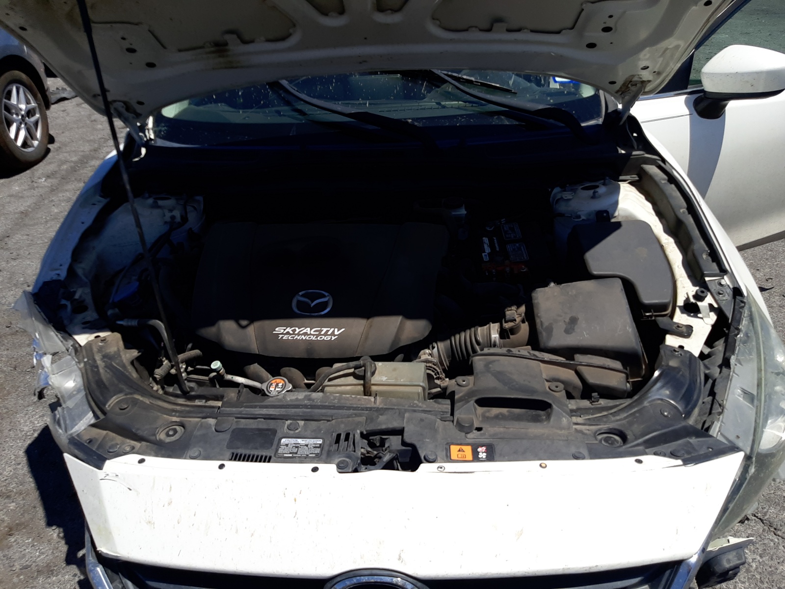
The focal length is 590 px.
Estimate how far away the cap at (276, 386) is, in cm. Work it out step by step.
Edge pixels: (263, 392), (288, 380)
Actual size ~ 5.2 cm
Size in pixels = sqrt((288 - 263)**2 + (392 - 380)**2) = 28 px
Depth = focal length * actual size / size in pixels = 590 * 5.2 / 28 = 109.6 cm
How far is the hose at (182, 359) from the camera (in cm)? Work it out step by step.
Edge pixels: (153, 376), (200, 351)
Actual size ~ 11.1 cm
Size in pixels = sqrt((200 - 153)**2 + (376 - 351)**2) = 53 px
Depth = focal length * actual size / size in pixels = 590 * 11.1 / 53 = 123.6 cm
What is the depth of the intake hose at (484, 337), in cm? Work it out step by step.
Edge pixels: (430, 354), (527, 323)
Actual size ~ 21.2 cm
Size in pixels = sqrt((527 - 430)**2 + (354 - 323)**2) = 102 px
Depth = focal length * actual size / size in pixels = 590 * 21.2 / 102 = 122.6 cm
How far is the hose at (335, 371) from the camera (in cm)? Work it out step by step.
Edge pixels: (310, 388), (369, 390)
Actual size ~ 11.4 cm
Size in pixels = sqrt((369 - 310)**2 + (390 - 388)**2) = 59 px
Depth = focal length * actual size / size in pixels = 590 * 11.4 / 59 = 114.0 cm
